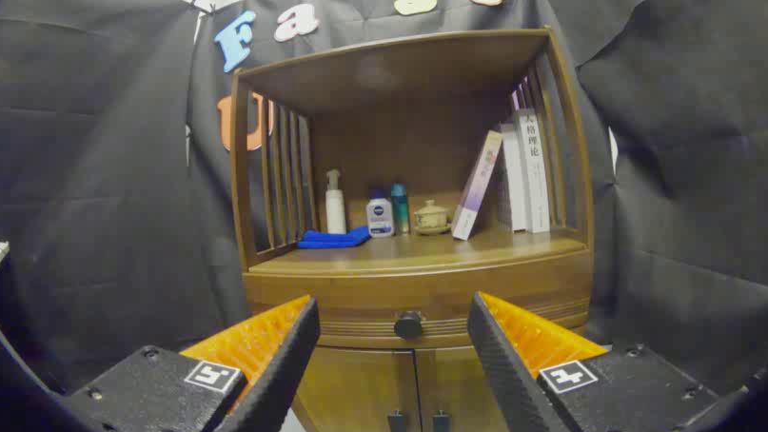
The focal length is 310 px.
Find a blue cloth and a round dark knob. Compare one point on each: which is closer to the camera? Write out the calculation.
Blue cloth: pixel (317, 239), depth ≈ 64.8 cm
Round dark knob: pixel (410, 318), depth ≈ 37.6 cm
Compare the depths: 37.6 < 64.8
Answer: round dark knob
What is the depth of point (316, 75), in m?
0.555
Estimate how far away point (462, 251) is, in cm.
49.5
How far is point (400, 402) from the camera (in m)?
0.395
